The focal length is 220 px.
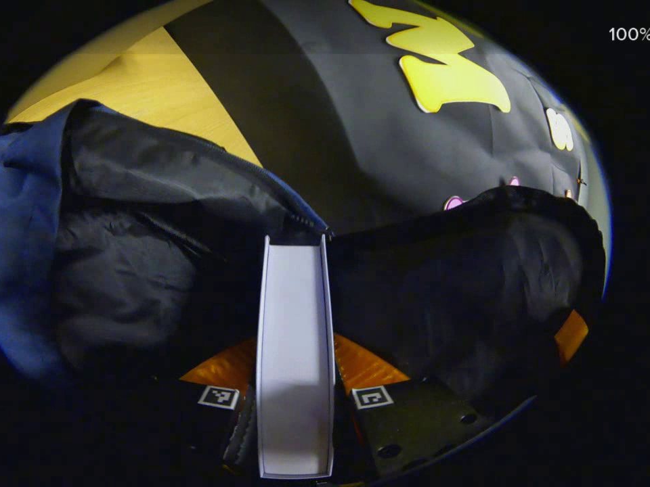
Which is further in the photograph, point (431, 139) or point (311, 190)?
point (311, 190)

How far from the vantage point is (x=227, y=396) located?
5.5 cm

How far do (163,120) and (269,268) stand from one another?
233 mm

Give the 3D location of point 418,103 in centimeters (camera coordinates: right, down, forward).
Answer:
(18.6, -29.3, 29.5)

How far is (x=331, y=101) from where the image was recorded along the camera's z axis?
11.69 inches

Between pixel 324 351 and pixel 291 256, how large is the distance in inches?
2.59

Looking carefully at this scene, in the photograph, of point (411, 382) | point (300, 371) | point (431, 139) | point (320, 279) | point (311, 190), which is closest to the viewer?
point (411, 382)

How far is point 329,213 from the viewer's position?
51.6 cm

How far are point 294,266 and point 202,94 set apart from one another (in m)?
0.338

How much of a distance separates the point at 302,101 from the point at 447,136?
0.951 ft

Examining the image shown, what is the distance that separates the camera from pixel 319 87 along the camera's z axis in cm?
27.5

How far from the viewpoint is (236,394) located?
0.058 meters

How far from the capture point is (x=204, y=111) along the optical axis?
22.7 centimetres

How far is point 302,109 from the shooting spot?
0.310 metres

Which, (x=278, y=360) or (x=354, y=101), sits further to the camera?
(x=354, y=101)

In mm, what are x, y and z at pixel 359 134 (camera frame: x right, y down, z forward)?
(70, -226, 348)

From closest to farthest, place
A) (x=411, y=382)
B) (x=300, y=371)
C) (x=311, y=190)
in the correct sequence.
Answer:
(x=411, y=382)
(x=300, y=371)
(x=311, y=190)

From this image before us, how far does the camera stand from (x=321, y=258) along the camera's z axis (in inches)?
5.16

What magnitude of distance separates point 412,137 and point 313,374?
0.433 metres

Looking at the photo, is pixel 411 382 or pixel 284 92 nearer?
pixel 411 382

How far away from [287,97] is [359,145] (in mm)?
168

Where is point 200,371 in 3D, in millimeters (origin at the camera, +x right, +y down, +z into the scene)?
(-58, 71, 74)

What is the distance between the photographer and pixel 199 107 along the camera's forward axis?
214 mm
